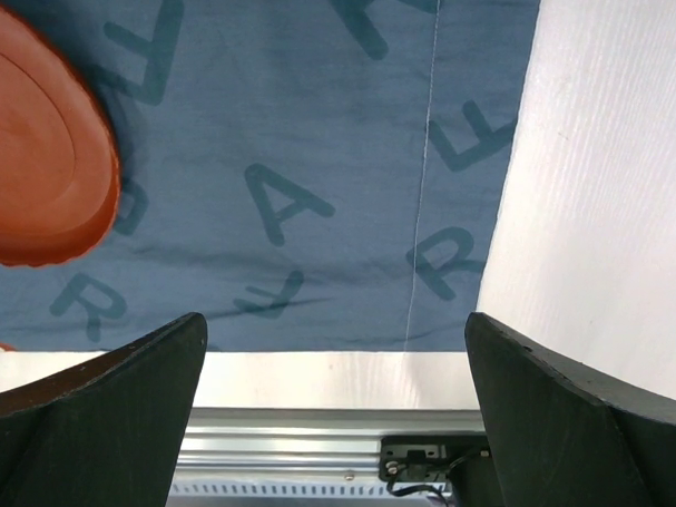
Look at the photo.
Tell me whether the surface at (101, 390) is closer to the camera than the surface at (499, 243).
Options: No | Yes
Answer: Yes
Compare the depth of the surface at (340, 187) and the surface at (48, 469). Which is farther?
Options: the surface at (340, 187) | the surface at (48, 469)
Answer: the surface at (340, 187)
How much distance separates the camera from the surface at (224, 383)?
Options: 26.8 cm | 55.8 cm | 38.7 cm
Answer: 38.7 cm
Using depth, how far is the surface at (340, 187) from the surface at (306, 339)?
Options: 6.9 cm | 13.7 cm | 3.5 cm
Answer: 13.7 cm
